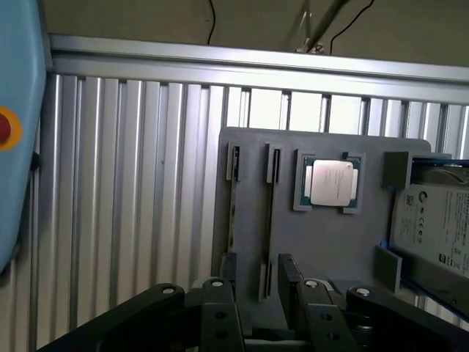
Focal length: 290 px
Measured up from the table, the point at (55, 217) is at 0.0 cm.
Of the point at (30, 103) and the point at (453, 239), the point at (453, 239) is higher.
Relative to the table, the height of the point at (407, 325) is 20.6 cm.
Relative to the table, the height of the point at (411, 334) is 20.7 cm.
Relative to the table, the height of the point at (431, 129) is 0.0 cm.
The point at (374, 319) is 19.6 cm above the table.
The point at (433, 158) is 5.4 cm above the table.
